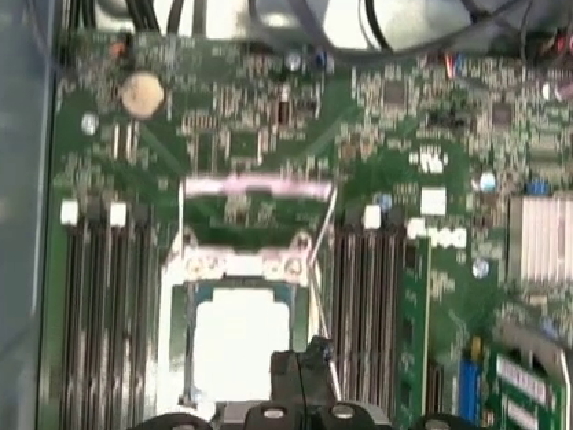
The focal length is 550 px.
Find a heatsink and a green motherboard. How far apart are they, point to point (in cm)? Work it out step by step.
Heatsink: at (557, 238), depth ≈ 27.0 cm
Green motherboard: at (250, 202), depth ≈ 26.2 cm
Difference across the image ≈ 15.4 cm
Depth difference = 27.0 - 26.2 = 0.8 cm
Total distance = √(difference across the image² + depth difference²) = √(15.4² + 0.8²) = 15.4 cm
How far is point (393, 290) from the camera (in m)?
0.27
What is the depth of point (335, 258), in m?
0.26
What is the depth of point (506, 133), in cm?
28.0
